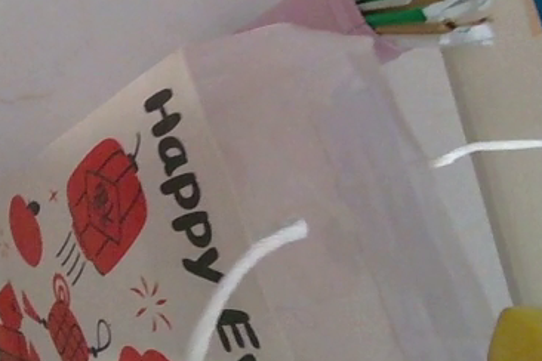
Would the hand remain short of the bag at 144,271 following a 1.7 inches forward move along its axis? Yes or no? yes
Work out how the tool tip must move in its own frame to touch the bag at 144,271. left by 0.7 inches / down by 2.8 inches / forward by 4.0 inches
